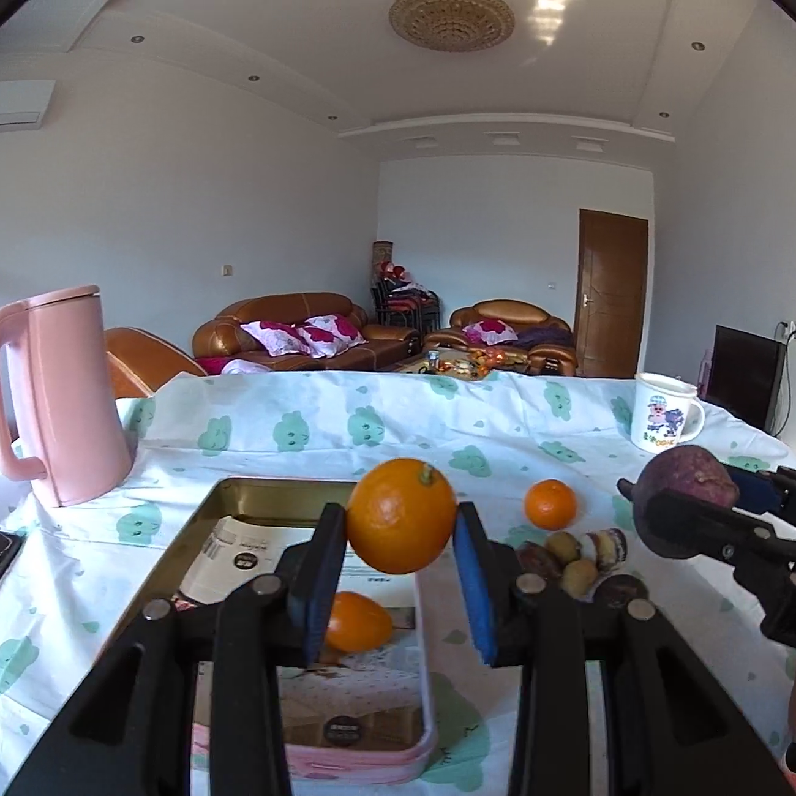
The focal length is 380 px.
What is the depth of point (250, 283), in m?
2.901
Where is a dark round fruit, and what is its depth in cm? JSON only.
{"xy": [690, 471], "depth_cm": 11.1}
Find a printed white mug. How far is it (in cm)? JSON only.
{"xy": [666, 401], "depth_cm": 40.7}
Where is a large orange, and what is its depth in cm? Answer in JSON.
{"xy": [401, 512], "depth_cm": 10.5}
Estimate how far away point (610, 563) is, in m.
0.219
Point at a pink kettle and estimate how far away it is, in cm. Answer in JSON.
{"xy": [84, 443], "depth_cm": 28.2}
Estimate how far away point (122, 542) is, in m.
0.233
